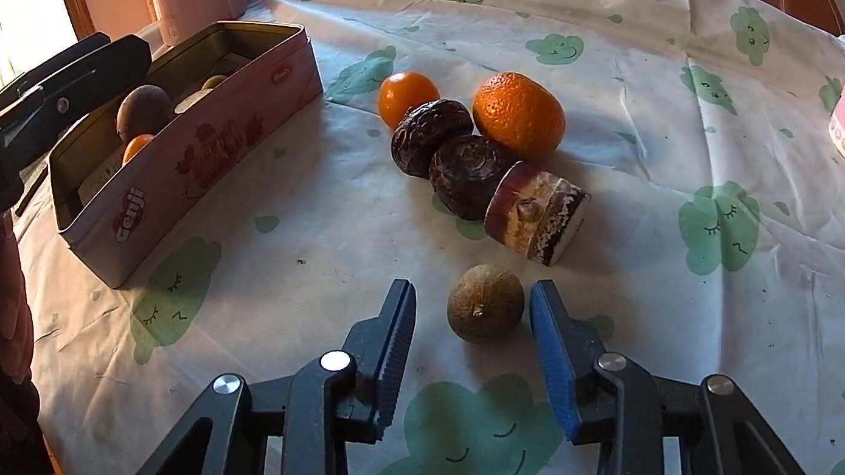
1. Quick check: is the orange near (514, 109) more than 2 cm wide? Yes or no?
Yes
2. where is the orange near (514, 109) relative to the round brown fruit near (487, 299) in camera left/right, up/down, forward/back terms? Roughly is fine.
Right 1 cm; up 7 cm; forward 5 cm
